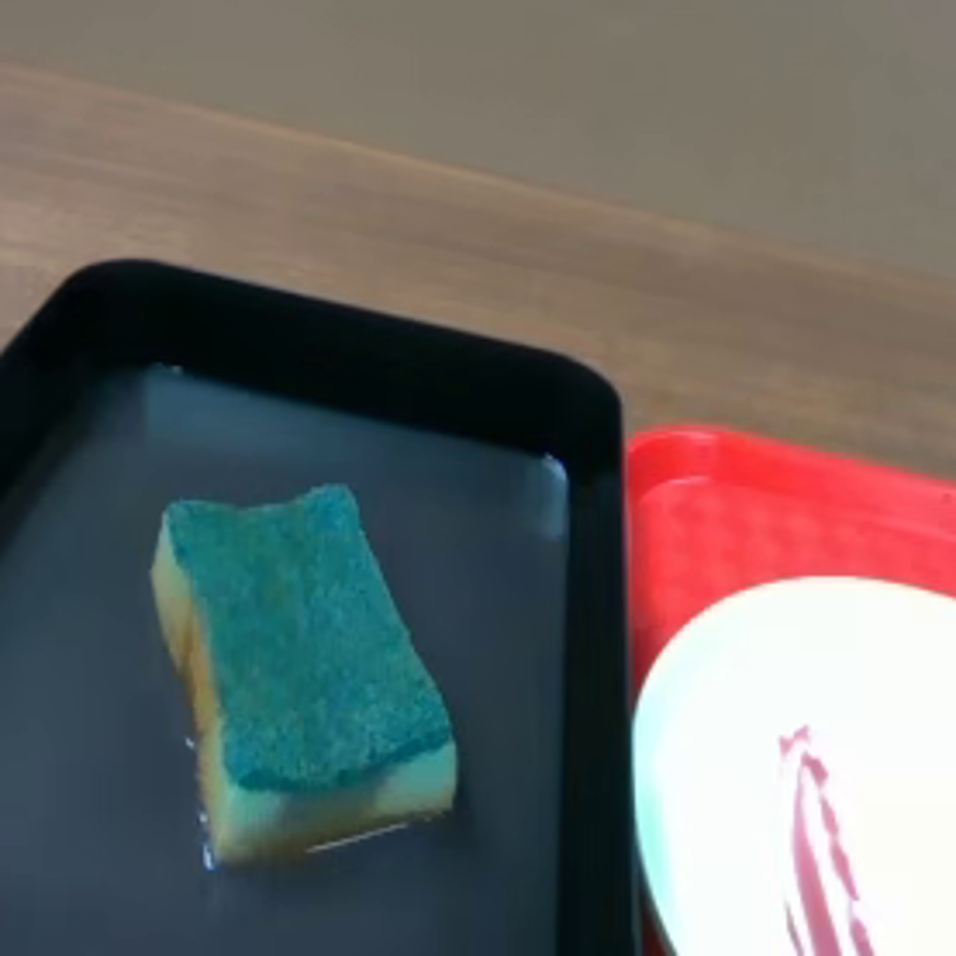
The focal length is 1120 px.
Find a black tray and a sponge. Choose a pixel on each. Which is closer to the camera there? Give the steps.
Black tray: pixel (184, 384), depth ≈ 38.6 cm
Sponge: pixel (322, 716), depth ≈ 25.1 cm
Compare the depths: 25.1 < 38.6
Answer: sponge
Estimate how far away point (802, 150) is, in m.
0.606
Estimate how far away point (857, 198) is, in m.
0.619
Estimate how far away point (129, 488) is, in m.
0.337
